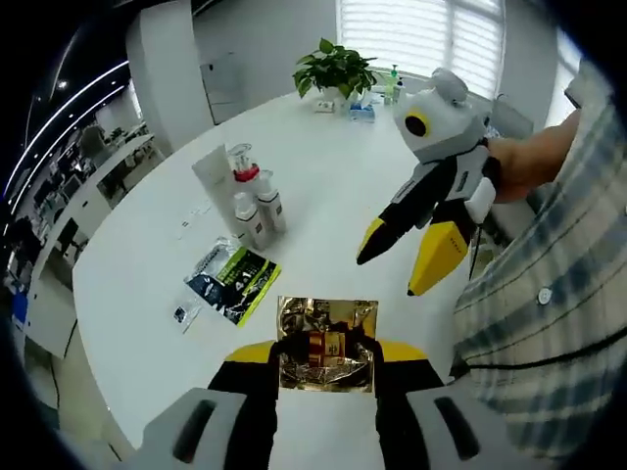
> Work out how far point column 413, row 166 is from the camera's viewpoint. Report lengths in centimeters.
49.2 cm
> How far is point column 369, row 315 located from point column 175, row 98, in centimeters?
294.0 cm
> Work out how far point column 172, row 233 is from the camera's viewpoint. Report lengths in centimeters.
39.1 cm
> Estimate the camera's range to point column 340, row 86. Report lengths in centimeters.
69.6 cm
